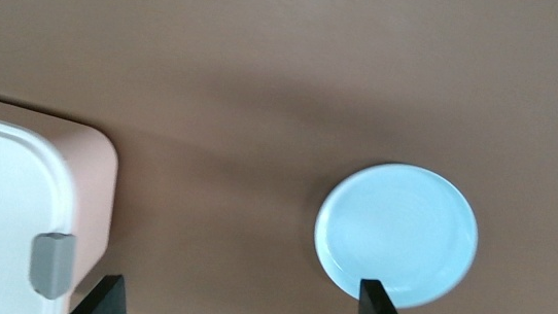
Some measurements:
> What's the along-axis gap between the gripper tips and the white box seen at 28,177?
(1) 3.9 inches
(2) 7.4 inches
(2) 7.4 inches
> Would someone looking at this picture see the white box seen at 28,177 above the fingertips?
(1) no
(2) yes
(2) yes
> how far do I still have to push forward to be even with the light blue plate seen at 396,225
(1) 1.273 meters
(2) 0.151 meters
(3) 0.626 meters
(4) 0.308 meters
(4) 0.308 meters
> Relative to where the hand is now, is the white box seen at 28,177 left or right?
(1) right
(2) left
(2) left
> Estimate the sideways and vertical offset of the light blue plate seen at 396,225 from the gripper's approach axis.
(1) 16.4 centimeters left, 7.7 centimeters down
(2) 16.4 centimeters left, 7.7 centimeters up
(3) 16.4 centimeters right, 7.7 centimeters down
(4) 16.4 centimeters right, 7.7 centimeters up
(3) 16.4 centimeters right, 7.7 centimeters down
